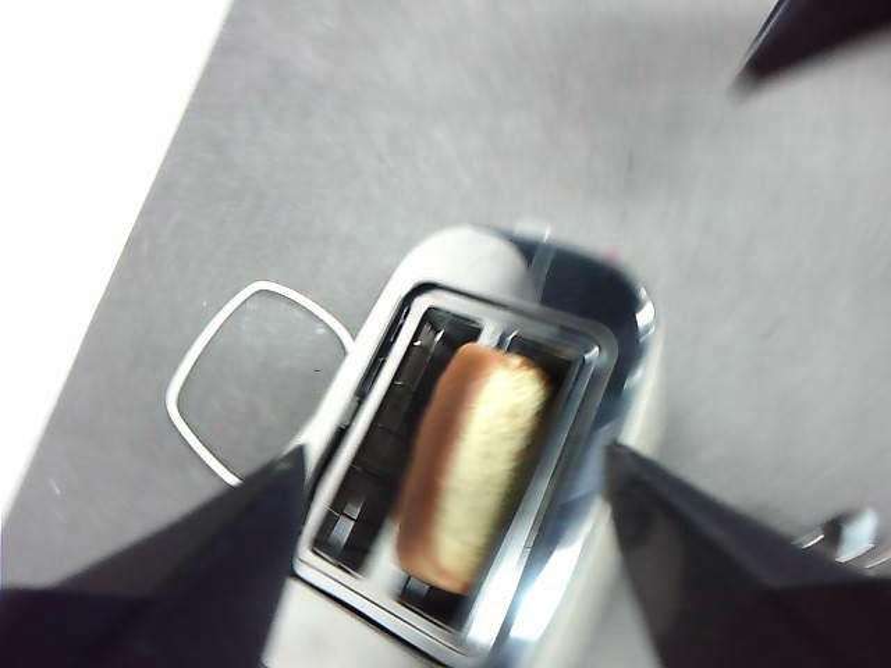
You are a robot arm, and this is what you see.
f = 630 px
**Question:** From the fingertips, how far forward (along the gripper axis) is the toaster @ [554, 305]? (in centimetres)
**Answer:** About 20.2 centimetres

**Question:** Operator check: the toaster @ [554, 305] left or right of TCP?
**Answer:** Right

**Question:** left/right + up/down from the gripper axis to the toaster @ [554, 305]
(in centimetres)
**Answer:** 4.9 centimetres right and 2.8 centimetres down

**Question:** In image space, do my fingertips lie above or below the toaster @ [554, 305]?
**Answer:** Below

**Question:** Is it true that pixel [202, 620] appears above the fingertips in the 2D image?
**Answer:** No

